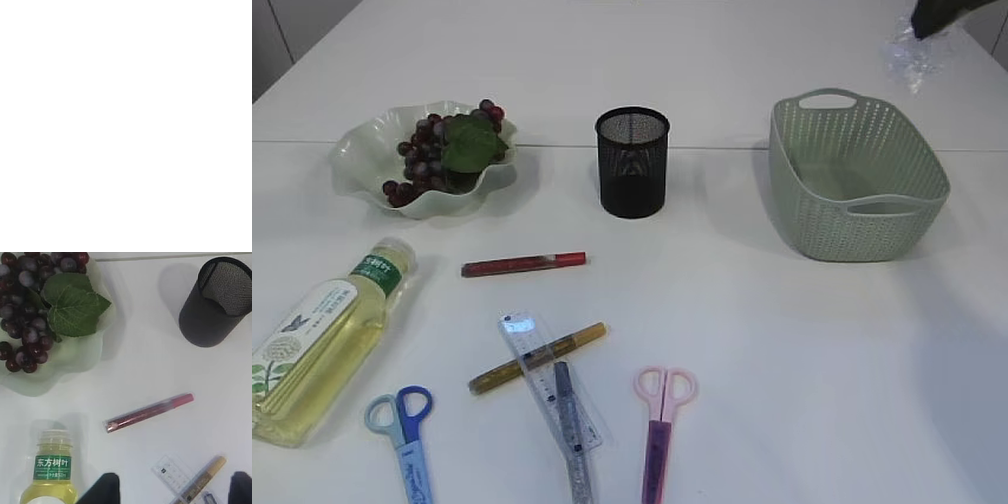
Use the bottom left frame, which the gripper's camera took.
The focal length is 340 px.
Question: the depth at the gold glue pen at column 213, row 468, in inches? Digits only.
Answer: 18.6

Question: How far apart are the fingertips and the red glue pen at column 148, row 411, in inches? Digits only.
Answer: 13.8

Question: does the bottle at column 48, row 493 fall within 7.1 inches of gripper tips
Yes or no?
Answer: no

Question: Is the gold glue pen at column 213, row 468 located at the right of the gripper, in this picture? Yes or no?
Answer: yes

